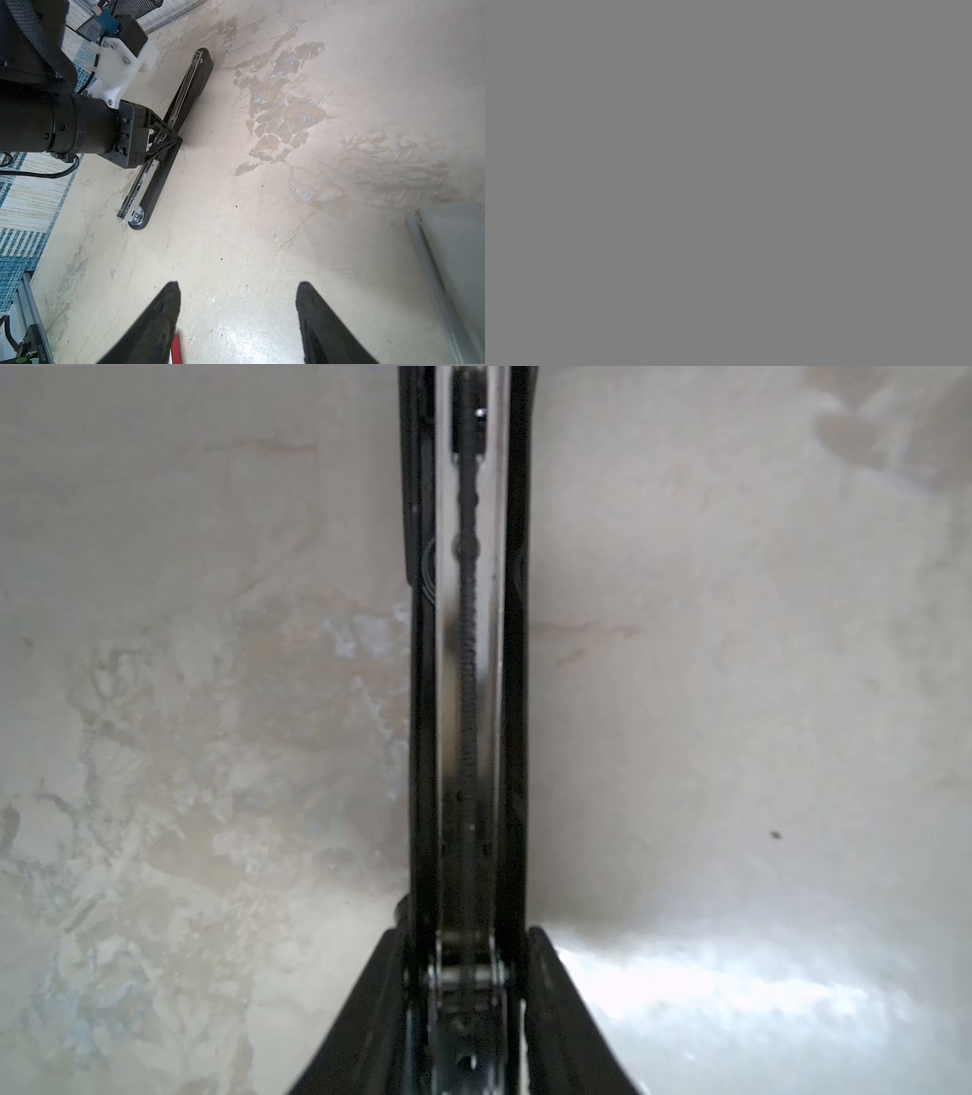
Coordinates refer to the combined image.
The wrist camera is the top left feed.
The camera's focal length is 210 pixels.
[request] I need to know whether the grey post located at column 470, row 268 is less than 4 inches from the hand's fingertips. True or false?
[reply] false
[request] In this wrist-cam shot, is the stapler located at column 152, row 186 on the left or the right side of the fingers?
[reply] left
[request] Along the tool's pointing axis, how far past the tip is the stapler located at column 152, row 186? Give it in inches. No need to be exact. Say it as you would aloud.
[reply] nine inches
